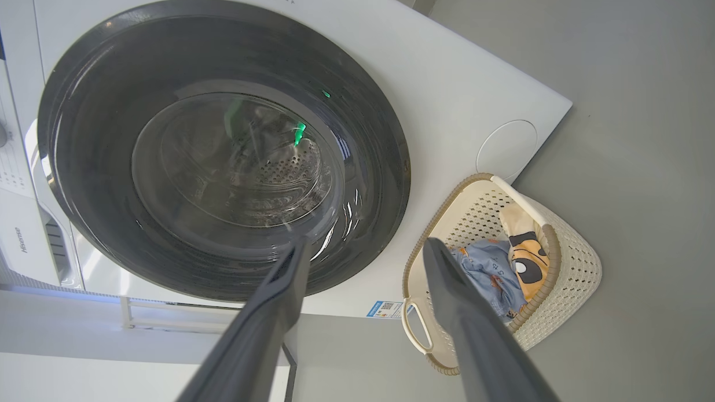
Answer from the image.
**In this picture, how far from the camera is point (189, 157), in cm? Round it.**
42 centimeters

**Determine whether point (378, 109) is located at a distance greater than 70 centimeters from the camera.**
no

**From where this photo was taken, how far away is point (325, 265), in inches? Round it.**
20 inches

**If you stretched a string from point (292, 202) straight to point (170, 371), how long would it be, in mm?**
1675 millimeters

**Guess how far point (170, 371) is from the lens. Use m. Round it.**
1.55 meters

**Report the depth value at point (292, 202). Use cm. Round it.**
50 centimeters

